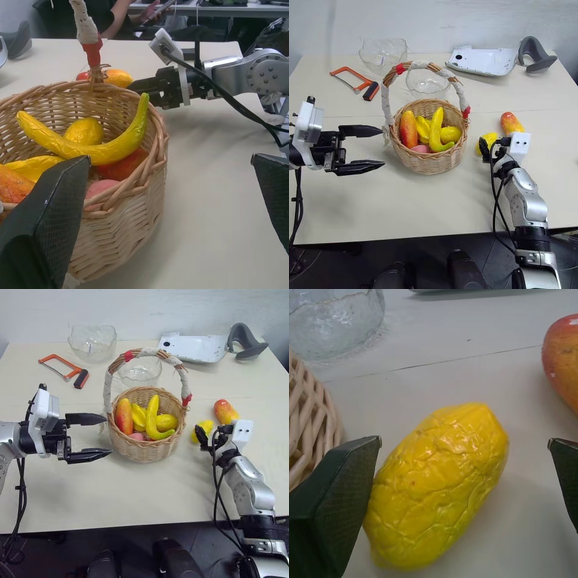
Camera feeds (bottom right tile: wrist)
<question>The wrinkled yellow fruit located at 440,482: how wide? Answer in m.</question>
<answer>roughly 0.041 m</answer>
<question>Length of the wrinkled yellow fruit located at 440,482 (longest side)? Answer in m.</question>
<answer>roughly 0.078 m</answer>
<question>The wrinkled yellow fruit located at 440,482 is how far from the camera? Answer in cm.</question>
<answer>roughly 8.3 cm</answer>
